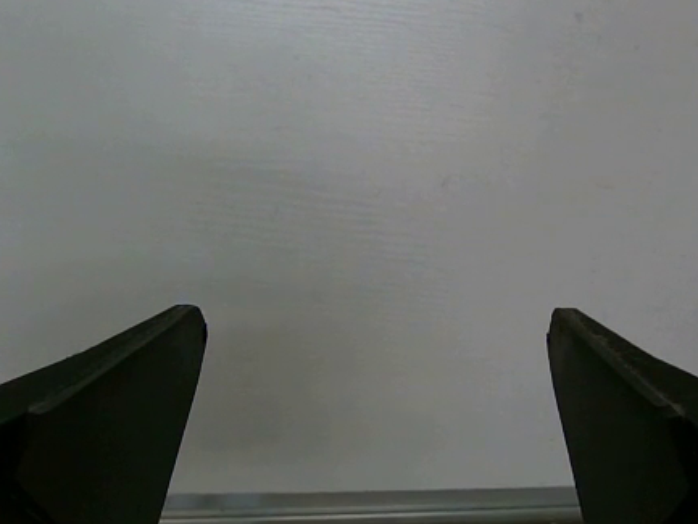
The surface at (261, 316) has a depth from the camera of 368 mm.
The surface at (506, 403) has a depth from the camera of 404 mm.
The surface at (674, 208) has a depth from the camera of 386 mm.
